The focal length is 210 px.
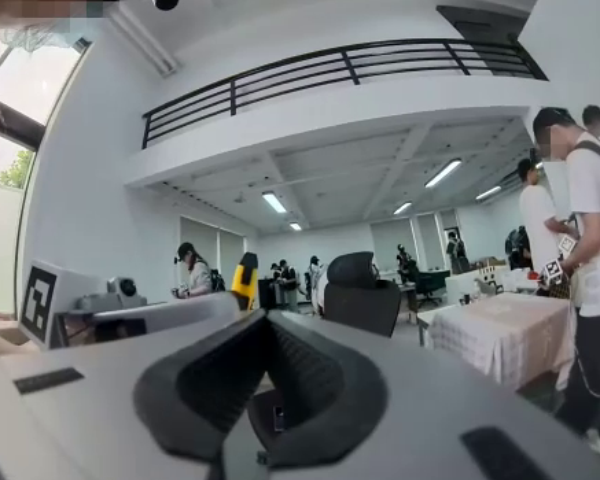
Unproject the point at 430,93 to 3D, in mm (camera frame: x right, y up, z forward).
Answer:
(1427, 1478, 1705)

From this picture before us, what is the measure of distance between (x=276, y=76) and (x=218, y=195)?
8.101 feet

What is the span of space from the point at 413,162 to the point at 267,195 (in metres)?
2.620

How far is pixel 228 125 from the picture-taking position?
2079mm

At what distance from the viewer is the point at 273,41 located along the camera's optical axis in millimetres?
2357

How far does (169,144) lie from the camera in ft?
7.271

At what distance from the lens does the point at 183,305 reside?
12.7 centimetres

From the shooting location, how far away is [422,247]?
450.2cm

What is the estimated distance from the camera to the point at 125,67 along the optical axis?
1.983 metres

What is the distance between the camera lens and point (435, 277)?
13.296 feet

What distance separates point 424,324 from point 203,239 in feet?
14.334

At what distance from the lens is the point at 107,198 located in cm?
206.8

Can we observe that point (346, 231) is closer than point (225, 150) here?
No

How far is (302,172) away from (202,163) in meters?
1.700

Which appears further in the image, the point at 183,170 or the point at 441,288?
the point at 441,288

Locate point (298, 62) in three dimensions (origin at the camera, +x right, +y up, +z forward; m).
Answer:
(0.040, 2.423, 2.247)

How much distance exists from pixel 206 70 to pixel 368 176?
134.83 inches

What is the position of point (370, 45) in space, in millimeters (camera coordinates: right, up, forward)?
(1050, 2604, 2083)

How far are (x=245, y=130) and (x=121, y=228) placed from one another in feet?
7.234

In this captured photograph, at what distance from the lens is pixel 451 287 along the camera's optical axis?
3.619m

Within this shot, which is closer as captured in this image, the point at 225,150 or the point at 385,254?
the point at 225,150
